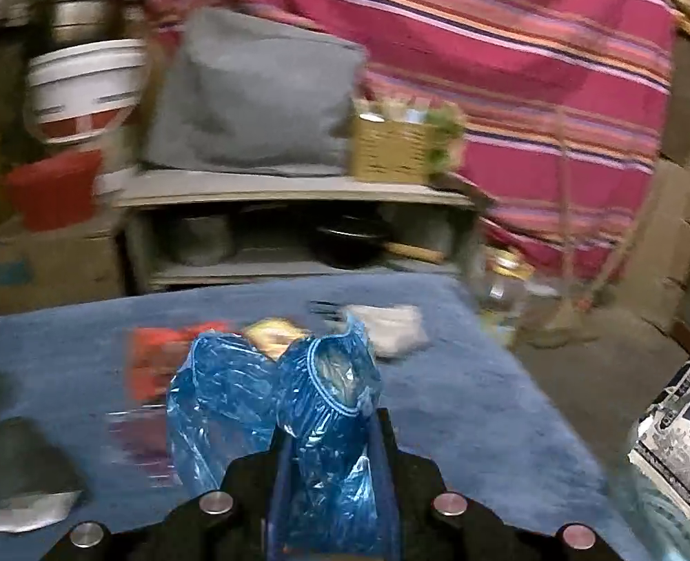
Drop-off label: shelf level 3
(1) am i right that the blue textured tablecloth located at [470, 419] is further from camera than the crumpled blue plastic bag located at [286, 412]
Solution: yes
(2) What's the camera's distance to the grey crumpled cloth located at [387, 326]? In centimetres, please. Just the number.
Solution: 42.3
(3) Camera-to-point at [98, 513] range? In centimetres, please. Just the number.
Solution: 23.7
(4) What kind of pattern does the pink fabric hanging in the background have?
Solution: It has multicoloured stripes running across it.
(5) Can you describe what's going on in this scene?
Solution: A dark gripper is in front of shiny blue plastic over a table covered in blue fabric, with a few other items lying around. Behind it is a low shelf holding a grey cushion-like item, a basket and some cookware. Buckets stand to the left, and a colourful cloth hangs at the back.
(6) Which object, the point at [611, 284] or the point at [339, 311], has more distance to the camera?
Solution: point at [611, 284]
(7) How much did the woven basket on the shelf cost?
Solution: The photo doesn't show what the basket cost, so I can't tell.
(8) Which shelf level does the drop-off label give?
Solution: Level 3
